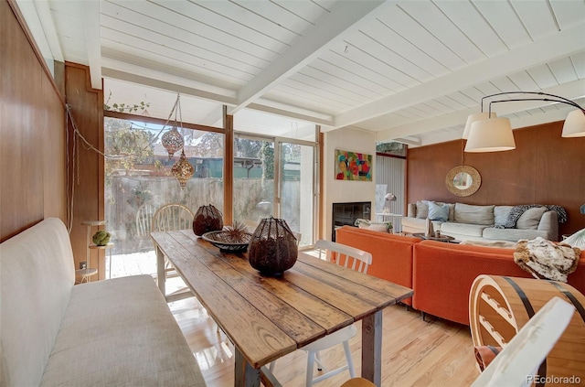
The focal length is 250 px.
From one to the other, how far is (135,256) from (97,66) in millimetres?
2105

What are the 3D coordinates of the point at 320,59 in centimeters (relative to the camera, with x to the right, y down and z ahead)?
(28, -134, 247)

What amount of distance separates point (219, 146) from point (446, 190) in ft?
18.0

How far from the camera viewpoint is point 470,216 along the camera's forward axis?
5.39 meters

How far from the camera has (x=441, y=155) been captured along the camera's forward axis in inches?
245

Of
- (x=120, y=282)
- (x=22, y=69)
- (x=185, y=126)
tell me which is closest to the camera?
(x=22, y=69)

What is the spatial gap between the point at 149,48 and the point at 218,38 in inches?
27.7

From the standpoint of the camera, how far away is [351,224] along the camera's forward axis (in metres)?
5.21

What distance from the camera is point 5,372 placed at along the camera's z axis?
68 centimetres

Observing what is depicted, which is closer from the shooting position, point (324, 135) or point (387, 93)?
point (387, 93)

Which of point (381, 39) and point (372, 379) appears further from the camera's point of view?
point (381, 39)

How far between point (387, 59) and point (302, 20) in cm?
105

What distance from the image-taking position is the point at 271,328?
771mm

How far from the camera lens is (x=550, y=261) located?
1.58 m

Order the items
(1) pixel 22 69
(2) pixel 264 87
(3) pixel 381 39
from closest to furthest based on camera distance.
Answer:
(1) pixel 22 69
(3) pixel 381 39
(2) pixel 264 87

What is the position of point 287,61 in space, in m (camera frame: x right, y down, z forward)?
(-0.05, -1.21, 2.28)

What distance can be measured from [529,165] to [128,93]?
22.9 ft

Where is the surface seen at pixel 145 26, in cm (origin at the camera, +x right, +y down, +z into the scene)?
(-115, -131, 195)

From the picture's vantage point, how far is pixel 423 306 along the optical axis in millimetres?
2211

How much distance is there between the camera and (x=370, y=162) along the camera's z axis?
552cm

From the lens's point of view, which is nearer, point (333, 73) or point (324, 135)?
point (333, 73)

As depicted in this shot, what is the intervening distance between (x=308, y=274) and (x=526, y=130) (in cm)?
621

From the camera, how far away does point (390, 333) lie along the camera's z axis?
6.76 ft
